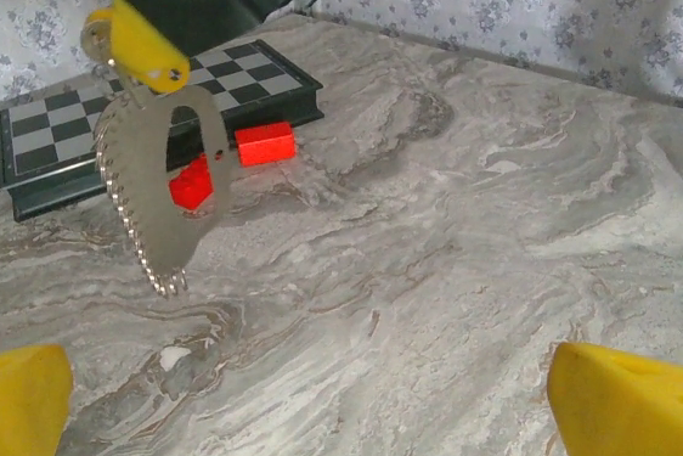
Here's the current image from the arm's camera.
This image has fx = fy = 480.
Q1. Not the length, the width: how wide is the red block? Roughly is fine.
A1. 4 cm

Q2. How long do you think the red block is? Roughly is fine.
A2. 6 cm

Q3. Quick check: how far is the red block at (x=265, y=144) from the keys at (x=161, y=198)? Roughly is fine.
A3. 26 cm

